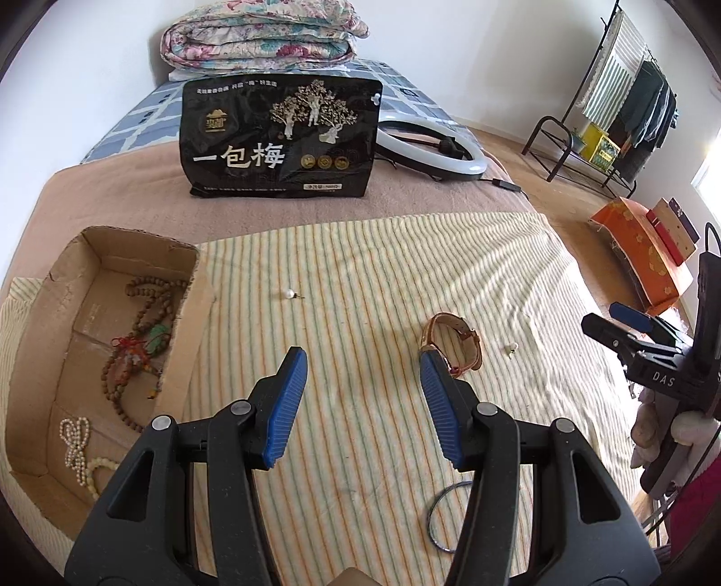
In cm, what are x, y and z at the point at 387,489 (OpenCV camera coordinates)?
(2.0, 15.8, 17.0)

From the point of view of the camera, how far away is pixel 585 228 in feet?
3.97

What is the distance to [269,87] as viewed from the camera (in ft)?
0.78

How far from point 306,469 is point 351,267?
19.2cm

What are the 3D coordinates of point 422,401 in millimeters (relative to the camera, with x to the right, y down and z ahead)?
(52, 99, 218)

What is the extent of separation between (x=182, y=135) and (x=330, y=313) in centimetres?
27.0

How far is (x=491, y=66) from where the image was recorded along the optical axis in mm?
1212

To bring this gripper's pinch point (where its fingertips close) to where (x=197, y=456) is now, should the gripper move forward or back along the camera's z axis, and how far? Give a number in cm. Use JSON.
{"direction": "back", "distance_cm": 6.7}

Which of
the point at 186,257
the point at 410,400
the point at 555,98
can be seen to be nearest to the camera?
the point at 186,257

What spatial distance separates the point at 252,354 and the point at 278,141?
234mm

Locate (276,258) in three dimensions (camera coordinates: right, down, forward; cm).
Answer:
(-8.6, -2.5, 26.9)

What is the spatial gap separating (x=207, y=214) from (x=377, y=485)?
0.33 m

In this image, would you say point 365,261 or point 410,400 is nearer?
point 410,400

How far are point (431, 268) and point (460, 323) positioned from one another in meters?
0.07

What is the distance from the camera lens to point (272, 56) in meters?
0.70

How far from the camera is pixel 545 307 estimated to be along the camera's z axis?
30.8cm

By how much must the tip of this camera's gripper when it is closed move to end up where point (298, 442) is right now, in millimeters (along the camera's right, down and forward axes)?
(-47, 83, 49)

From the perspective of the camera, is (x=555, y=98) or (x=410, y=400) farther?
(x=555, y=98)

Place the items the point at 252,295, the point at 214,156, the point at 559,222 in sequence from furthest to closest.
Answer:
the point at 559,222 > the point at 214,156 > the point at 252,295

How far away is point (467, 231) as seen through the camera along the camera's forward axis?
0.35m

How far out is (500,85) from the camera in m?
1.33

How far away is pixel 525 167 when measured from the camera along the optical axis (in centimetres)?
144.2

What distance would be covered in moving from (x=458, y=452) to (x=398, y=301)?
0.21m

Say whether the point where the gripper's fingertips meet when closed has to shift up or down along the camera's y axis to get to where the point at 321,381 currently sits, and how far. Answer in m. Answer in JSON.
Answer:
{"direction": "down", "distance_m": 0.042}

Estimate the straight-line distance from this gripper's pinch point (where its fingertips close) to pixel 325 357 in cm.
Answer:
10.0

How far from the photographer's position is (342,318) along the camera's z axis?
0.25 m

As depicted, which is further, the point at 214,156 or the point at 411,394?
the point at 214,156
